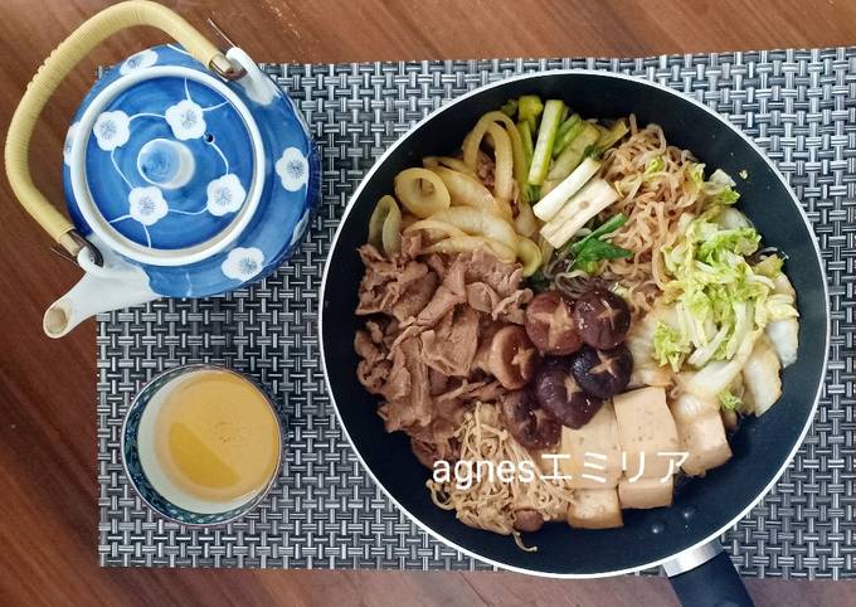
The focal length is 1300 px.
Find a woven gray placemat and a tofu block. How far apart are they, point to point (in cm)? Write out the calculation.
Woven gray placemat: pixel (286, 325), depth ≈ 74.5 cm
Tofu block: pixel (646, 431), depth ≈ 69.0 cm
Difference across the image ≈ 20.5 cm
Depth difference = 74.5 − 69.0 = 5.5 cm
Straight-line distance = √(difference across the image² + depth difference²) = √(20.5² + 5.5²) = 21.2 cm
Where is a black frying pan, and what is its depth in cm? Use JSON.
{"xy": [698, 498], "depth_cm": 71.0}
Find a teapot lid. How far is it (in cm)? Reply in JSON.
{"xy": [168, 164], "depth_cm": 61.3}
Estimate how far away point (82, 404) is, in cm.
79.5
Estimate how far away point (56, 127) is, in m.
0.782
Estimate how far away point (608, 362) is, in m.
0.691
